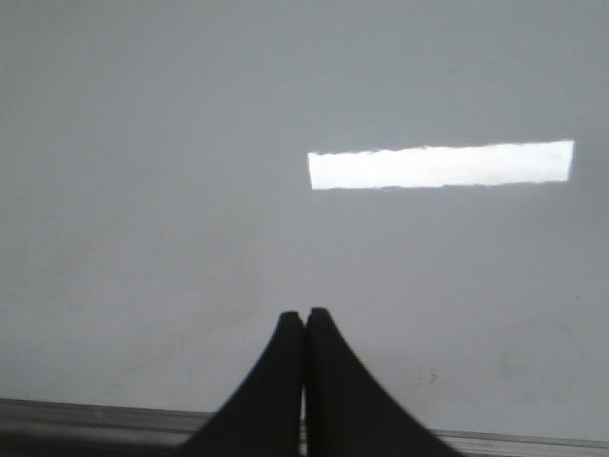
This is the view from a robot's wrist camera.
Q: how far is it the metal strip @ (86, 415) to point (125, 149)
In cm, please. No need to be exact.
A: 17 centimetres
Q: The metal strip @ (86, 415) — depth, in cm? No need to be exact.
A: 27 centimetres
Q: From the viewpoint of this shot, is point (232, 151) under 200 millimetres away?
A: No
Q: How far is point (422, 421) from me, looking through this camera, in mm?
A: 243 millimetres
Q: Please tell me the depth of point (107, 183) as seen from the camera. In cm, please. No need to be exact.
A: 33 centimetres
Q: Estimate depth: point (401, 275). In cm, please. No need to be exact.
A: 27 centimetres
